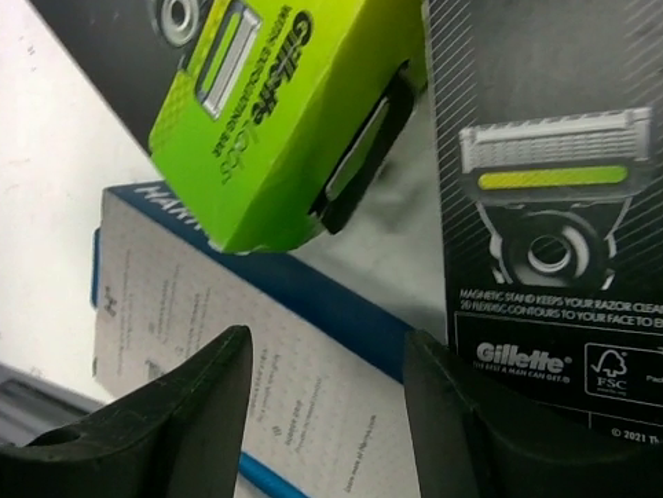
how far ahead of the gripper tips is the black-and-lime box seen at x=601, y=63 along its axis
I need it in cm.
0.8 cm.
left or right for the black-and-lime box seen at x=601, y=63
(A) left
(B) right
B
